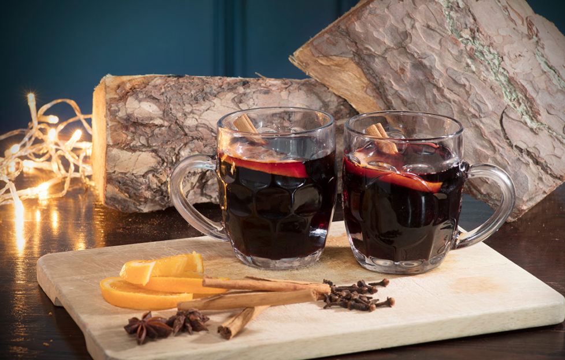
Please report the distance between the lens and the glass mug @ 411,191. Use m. From where the picture was taken, the glass mug @ 411,191 is about 0.648 m away.
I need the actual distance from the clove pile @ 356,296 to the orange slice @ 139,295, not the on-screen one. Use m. The vector from the clove pile @ 356,296 to the orange slice @ 139,295 has a length of 0.137 m.
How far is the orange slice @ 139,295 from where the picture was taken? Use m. The depth of the orange slice @ 139,295 is 0.626 m.
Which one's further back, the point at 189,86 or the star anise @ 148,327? Of the point at 189,86 and the star anise @ 148,327, the camera is farther from the point at 189,86.
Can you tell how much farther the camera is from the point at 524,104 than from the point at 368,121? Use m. The range offset of the point at 524,104 beyond the point at 368,121 is 0.115 m.
